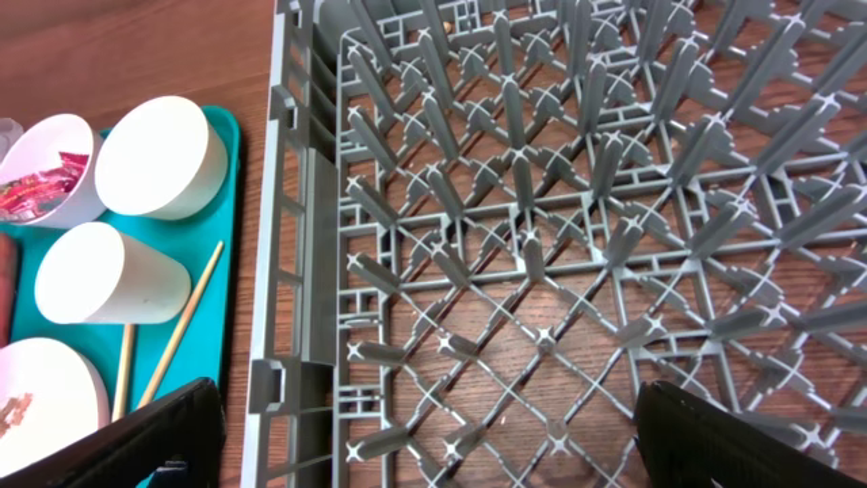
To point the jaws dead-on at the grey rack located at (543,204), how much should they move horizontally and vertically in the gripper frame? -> 0.083m to the right, then 0.039m down.
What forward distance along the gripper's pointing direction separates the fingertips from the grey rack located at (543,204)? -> 0.238m.
